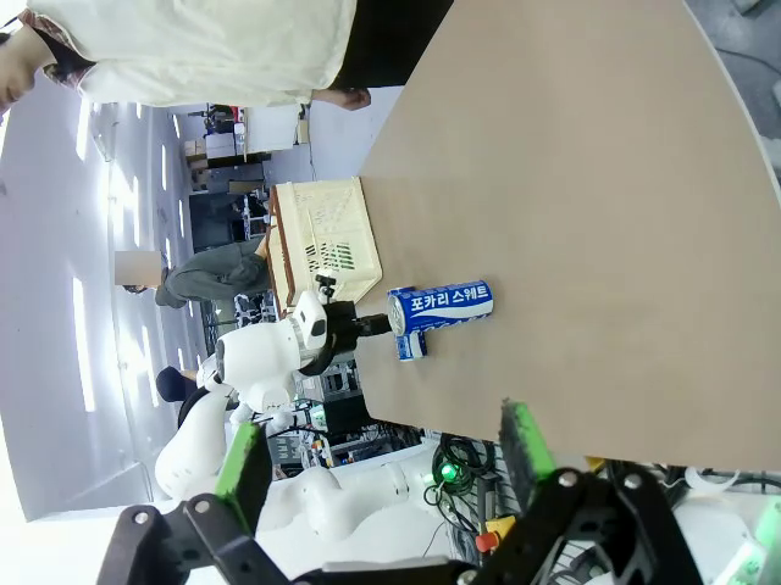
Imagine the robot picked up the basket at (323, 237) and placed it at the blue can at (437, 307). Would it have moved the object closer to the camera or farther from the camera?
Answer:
Closer
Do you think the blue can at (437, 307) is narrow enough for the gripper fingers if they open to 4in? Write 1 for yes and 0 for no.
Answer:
1
